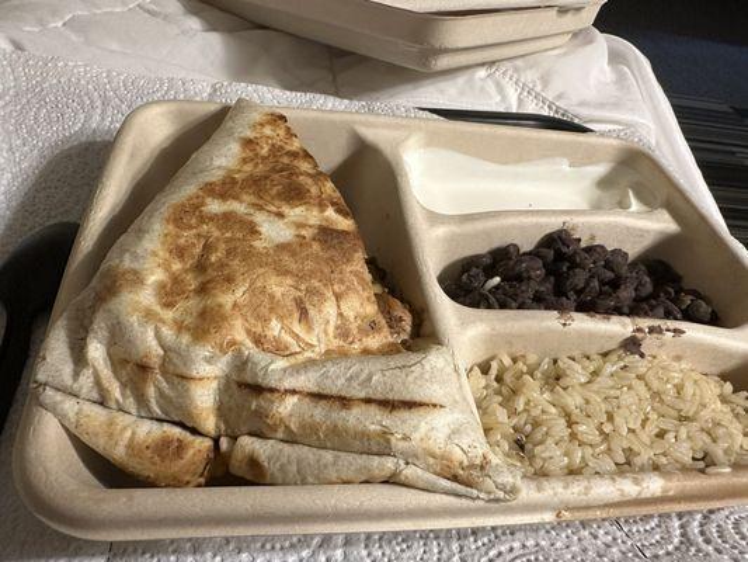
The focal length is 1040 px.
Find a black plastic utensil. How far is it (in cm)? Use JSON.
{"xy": [510, 120], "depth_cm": 47.8}
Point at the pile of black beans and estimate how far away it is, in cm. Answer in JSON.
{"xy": [577, 283], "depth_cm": 39.7}
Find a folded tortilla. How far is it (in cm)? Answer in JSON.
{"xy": [264, 321], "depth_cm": 32.1}
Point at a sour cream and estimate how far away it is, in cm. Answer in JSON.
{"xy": [519, 184], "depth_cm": 44.8}
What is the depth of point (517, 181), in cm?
44.8
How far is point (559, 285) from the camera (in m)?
0.401
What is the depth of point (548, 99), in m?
0.545
